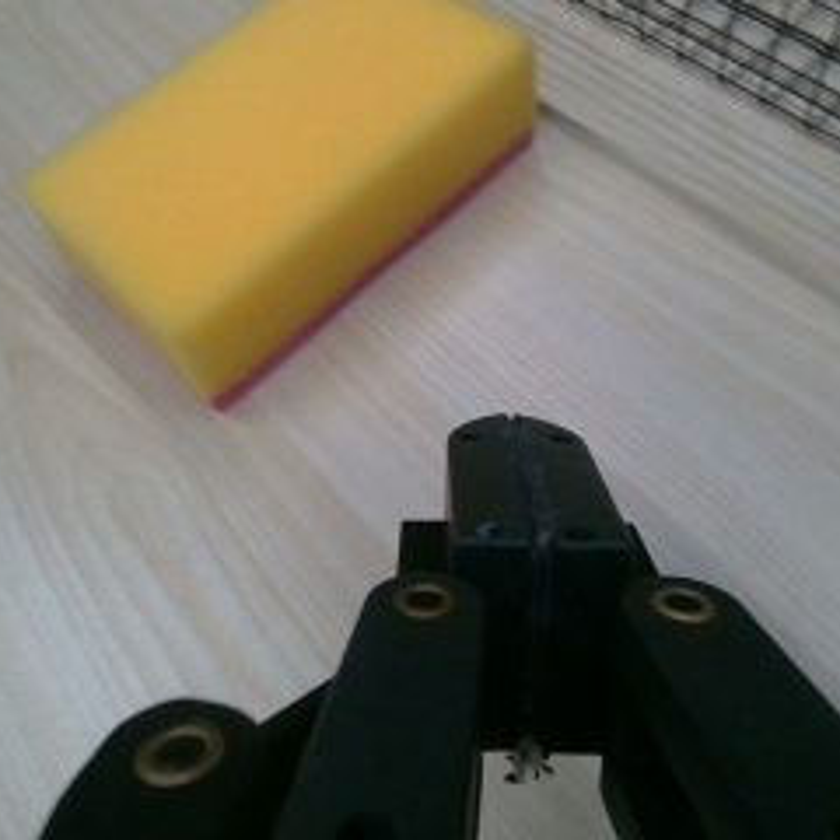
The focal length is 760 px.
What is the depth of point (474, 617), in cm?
6.7
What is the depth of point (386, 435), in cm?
16.6
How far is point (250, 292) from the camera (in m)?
0.157
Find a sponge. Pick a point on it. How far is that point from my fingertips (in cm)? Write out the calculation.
Where the fingertips would meet: at (492, 464), depth ≈ 11.2 cm
Sponge: at (250, 187), depth ≈ 16.3 cm
Forward = object depth − fingertip depth = 16.3 − 11.2 = 5.1 cm
Right of the fingertips ≈ -4.8 cm
Down from the fingertips ≈ -5.6 cm
Total distance = √(forward² + right² + down²) = √(5.1² + (-4.8)² + (-5.6)²) = 9.0 cm
